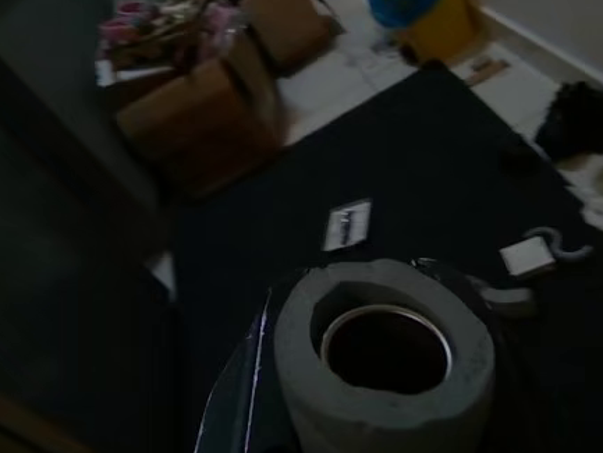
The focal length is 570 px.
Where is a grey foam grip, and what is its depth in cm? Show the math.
Location: (365, 435)
Edge pixels: (286, 399), (492, 385)
Apparent span = √((492 − 286)² + (399 − 385)²) = 206 px
True span ≈ 2.3 cm
Distance from the camera = focal length × true span / apparent span = 570 × 2.3 / 206 = 6.4 cm
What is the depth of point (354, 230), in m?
1.236
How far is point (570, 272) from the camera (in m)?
0.931
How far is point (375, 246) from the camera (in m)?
1.185
